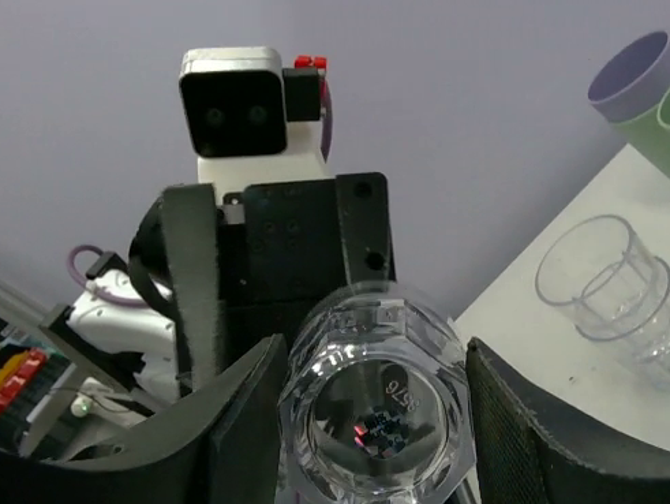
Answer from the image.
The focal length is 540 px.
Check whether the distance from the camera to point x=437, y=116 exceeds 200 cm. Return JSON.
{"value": false}
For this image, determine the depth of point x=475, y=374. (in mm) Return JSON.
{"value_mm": 121}
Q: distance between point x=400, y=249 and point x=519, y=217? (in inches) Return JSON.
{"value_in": 7.0}
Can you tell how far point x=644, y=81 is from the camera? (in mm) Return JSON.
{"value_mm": 443}
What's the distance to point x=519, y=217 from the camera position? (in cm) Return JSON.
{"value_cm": 75.9}
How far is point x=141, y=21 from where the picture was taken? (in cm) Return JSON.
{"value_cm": 66.3}
